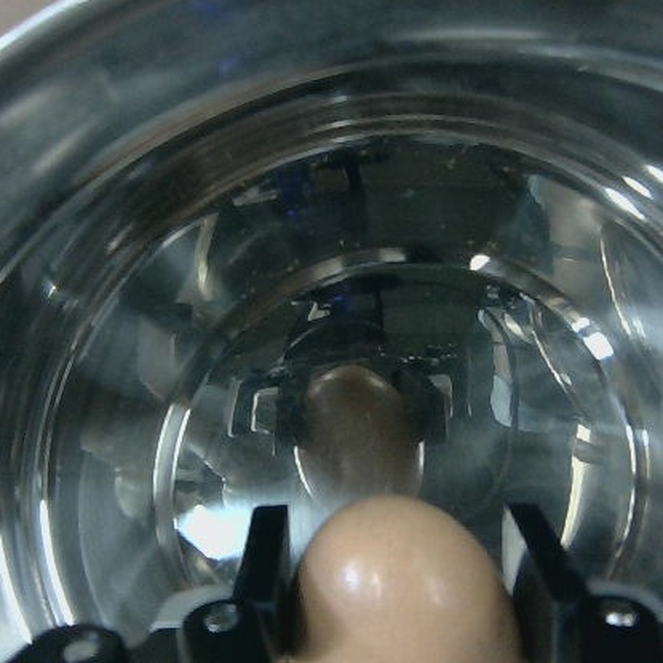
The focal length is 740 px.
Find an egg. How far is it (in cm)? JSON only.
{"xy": [395, 583], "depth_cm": 12.4}
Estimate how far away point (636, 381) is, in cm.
18.0
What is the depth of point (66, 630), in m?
0.11
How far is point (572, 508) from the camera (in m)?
0.19
